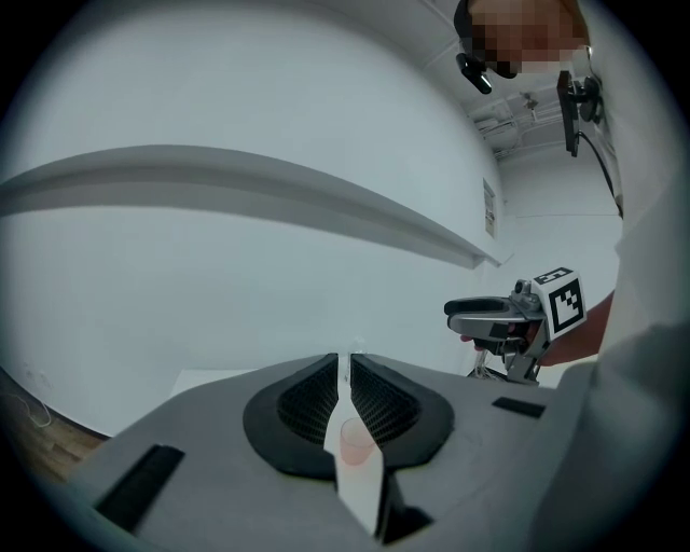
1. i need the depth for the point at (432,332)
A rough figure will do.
The range from the camera to the point at (432,332) is 111 centimeters.
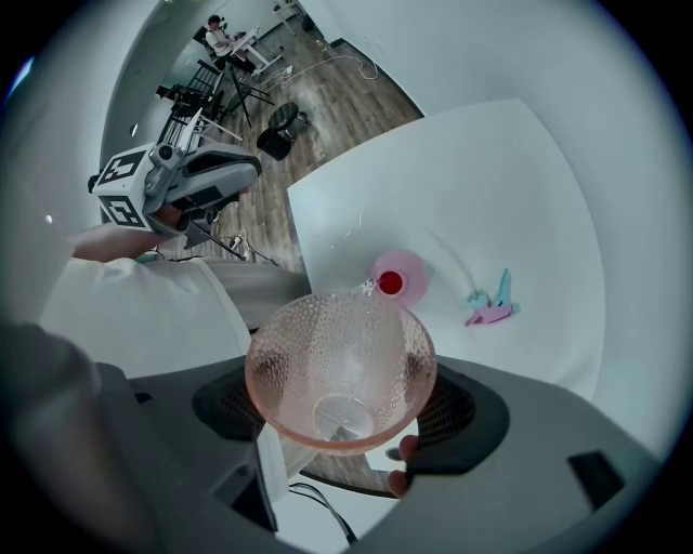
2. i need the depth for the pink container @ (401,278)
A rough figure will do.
The range from the camera to the pink container @ (401,278) is 14 centimeters.
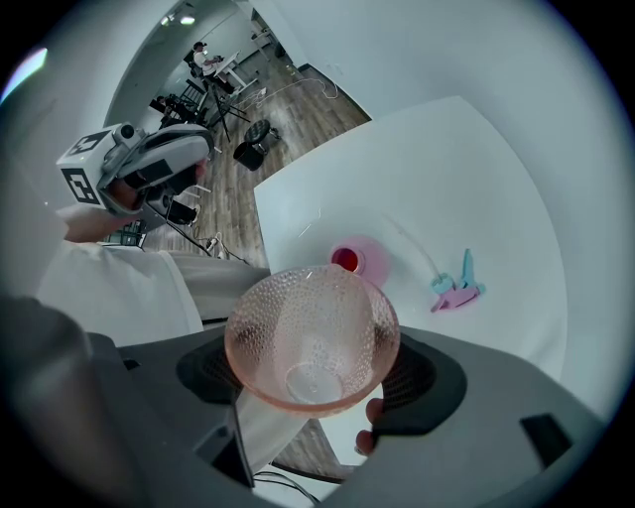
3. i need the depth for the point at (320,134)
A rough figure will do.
The range from the camera to the point at (320,134) is 127 centimeters.
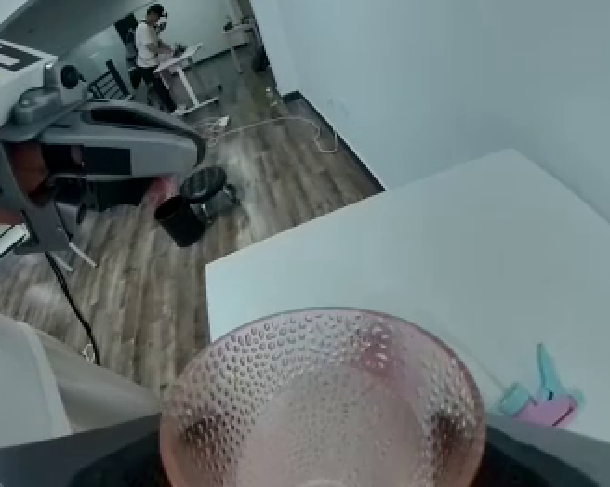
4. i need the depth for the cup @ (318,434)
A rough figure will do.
The range from the camera to the cup @ (318,434) is 7 centimeters.
